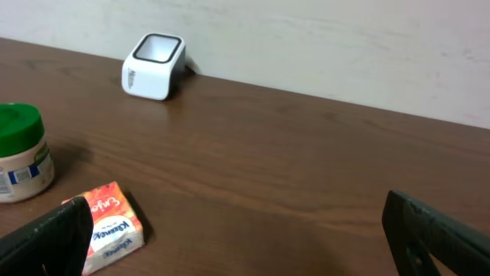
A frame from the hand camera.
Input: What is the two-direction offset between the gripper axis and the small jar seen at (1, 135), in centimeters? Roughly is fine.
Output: Move the gripper 21 centimeters to the left and 5 centimeters down.
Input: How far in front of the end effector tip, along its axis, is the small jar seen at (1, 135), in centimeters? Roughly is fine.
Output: I'd say 15 centimeters.
